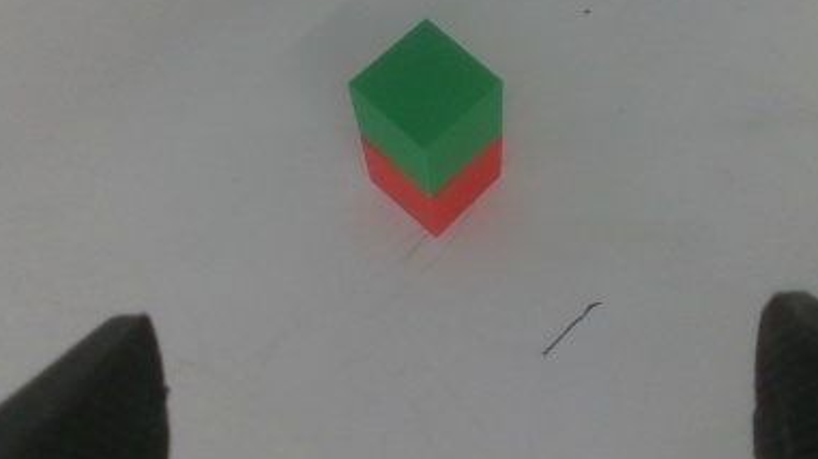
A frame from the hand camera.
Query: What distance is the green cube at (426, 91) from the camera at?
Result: 0.427 m.
